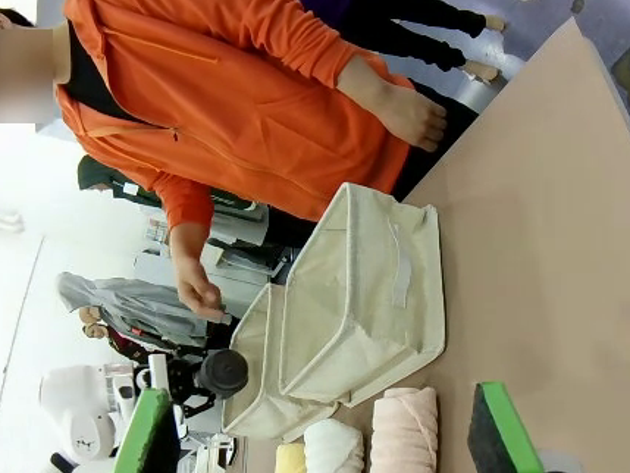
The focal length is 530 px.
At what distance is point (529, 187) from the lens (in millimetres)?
533

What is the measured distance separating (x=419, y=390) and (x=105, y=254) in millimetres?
5864

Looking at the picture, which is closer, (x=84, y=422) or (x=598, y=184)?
(x=598, y=184)

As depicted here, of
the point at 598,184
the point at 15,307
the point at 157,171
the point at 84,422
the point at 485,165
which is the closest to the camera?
the point at 598,184

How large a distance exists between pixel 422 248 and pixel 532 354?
239mm

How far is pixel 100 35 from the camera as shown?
0.740 m

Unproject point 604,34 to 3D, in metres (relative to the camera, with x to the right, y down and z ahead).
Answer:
(1.020, -0.733, 1.607)

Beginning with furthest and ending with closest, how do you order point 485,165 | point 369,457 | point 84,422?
point 84,422, point 369,457, point 485,165

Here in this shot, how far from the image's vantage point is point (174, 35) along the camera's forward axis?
2.495 ft

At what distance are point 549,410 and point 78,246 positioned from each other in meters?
6.159

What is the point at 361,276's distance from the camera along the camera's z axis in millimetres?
600

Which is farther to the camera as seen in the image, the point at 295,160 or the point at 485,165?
the point at 295,160

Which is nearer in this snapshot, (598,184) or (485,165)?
(598,184)

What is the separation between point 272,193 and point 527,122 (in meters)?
0.517

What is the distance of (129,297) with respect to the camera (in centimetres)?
277.8

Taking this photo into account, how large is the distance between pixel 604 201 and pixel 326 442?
0.479 metres

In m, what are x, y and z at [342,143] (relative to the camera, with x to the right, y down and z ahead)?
(0.046, -0.157, 0.882)

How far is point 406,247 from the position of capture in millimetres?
662

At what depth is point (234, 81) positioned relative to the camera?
0.814 meters

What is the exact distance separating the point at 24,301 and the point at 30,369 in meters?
0.790

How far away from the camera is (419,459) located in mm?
529

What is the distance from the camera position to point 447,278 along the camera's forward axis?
2.105 ft

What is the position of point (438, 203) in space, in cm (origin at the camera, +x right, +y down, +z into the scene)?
(16.8, -4.6, 71.1)
